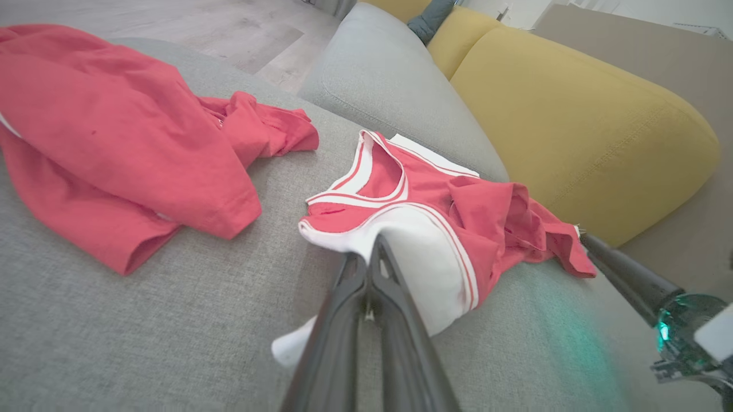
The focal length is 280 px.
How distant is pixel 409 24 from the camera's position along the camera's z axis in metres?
2.130

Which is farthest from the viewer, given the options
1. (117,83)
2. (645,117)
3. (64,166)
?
(645,117)

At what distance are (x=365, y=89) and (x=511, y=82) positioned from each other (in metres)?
0.658

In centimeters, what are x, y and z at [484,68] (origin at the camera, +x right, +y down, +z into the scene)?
(51.1, -64.6, 118.4)

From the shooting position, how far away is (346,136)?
35.2 centimetres

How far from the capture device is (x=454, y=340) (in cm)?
20.5

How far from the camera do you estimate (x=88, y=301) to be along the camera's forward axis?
0.127 meters

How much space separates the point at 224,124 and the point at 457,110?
81.7 cm

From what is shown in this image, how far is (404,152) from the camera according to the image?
1.213 ft

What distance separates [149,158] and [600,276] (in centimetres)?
55.5

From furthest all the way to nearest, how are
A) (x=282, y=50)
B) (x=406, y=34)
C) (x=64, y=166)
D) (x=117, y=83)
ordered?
(x=406, y=34), (x=282, y=50), (x=117, y=83), (x=64, y=166)

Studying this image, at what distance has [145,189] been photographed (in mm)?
151

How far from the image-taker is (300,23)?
2.211 meters

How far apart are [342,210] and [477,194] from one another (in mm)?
139

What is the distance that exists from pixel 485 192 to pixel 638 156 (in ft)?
1.772

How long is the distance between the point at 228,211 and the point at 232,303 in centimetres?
5.3

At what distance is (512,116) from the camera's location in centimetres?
88.2

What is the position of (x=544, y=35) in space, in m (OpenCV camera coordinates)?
(0.938, -0.965, 1.420)

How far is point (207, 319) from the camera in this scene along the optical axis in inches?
5.69

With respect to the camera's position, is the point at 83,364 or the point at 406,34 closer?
the point at 83,364

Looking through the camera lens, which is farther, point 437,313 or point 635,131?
point 635,131

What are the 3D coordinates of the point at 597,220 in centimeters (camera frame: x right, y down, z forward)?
(56.0, 0.3, 65.8)

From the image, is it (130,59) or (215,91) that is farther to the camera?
(215,91)
